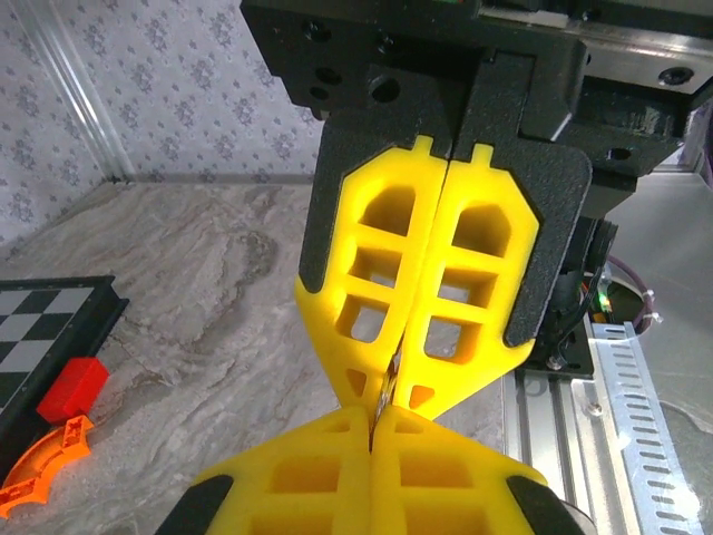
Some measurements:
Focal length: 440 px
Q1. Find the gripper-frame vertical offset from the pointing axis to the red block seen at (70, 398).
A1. down: 21.5 centimetres

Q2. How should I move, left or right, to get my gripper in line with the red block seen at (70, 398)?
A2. left

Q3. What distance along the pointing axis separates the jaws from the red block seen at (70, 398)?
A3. 24.3 centimetres

